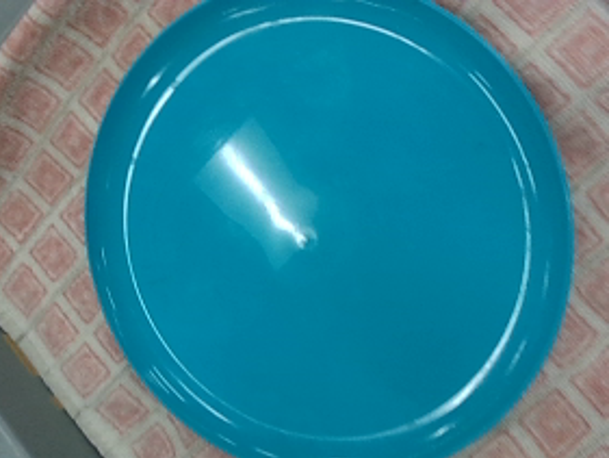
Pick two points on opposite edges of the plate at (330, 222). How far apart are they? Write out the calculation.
Physical size ≈ 17.6 cm
Opposite edges: (87, 240), (571, 240)
Size in pixels = 571 - 87 = 484 px
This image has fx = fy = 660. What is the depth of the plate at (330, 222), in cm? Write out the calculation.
Distance from the camera = focal length · physical size / size in pixels = 660 · 17.6 / 484 = 24.0 cm
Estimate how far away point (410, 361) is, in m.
0.235
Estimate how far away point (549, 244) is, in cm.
21.5
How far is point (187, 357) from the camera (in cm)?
26.2
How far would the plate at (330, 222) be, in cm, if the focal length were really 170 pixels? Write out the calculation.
Distance from the camera = focal length · physical size / size in pixels = 170 · 17.6 / 484 = 6.2 cm
